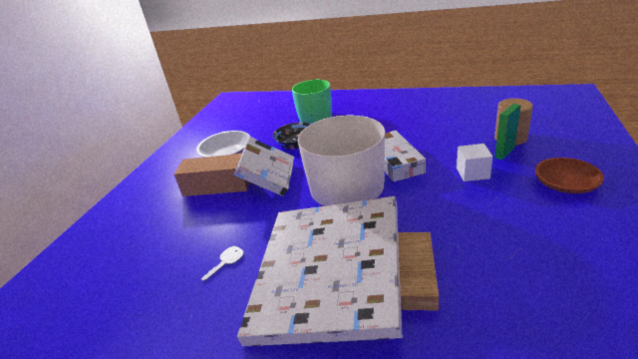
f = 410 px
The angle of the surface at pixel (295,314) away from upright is 82 deg.
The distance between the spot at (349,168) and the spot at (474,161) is 16 cm.
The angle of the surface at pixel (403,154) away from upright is 90 deg.
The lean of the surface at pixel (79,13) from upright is 0 deg.
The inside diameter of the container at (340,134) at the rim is 11 cm.
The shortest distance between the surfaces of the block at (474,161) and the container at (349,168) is 10 cm.
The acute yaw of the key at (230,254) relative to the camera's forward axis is 43 deg.
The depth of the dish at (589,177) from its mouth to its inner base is 1 cm.
